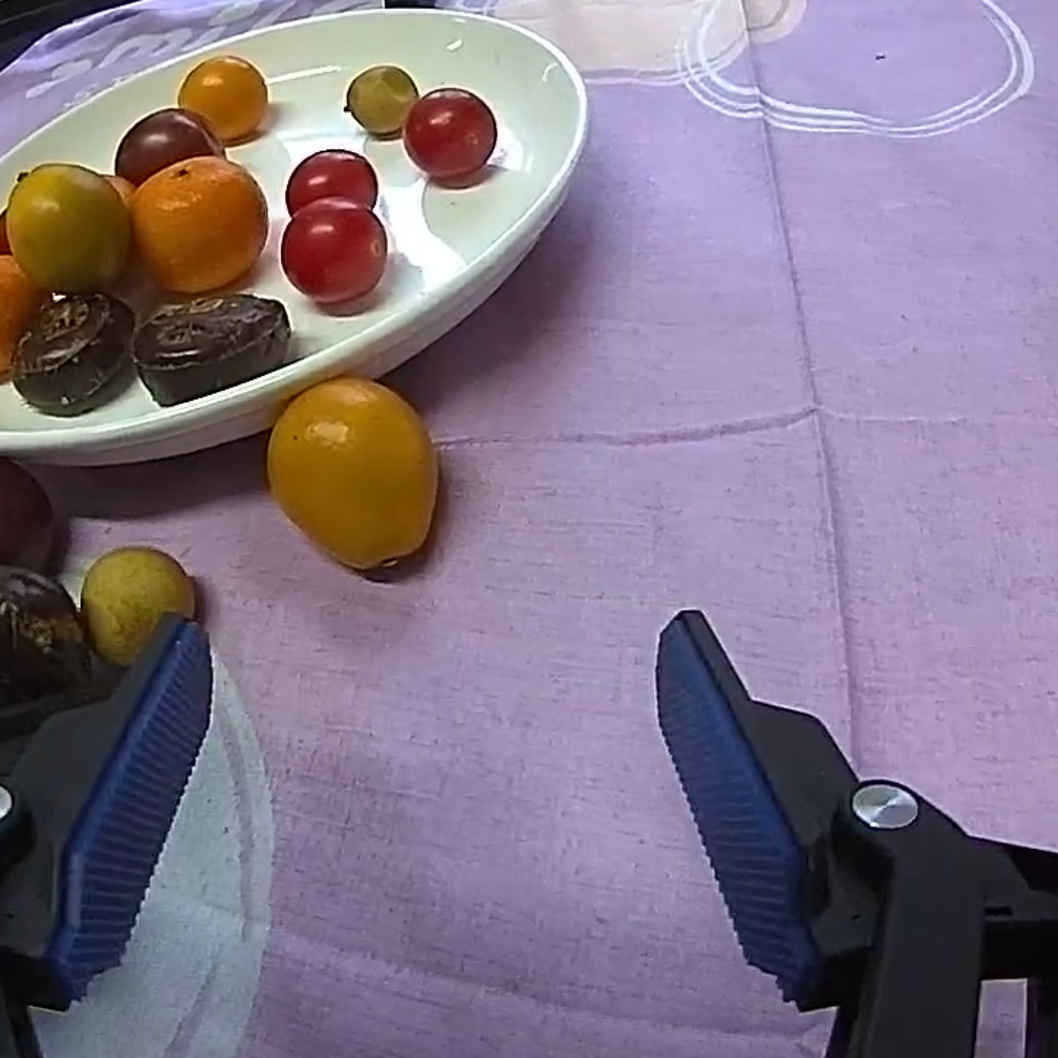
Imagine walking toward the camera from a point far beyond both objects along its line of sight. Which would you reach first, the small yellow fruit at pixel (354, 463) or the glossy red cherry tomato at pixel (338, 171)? the glossy red cherry tomato
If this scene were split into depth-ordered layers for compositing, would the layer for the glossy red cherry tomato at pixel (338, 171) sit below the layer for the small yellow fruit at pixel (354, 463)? yes
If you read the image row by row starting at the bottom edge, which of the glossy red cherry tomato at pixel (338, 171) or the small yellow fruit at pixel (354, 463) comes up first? the small yellow fruit
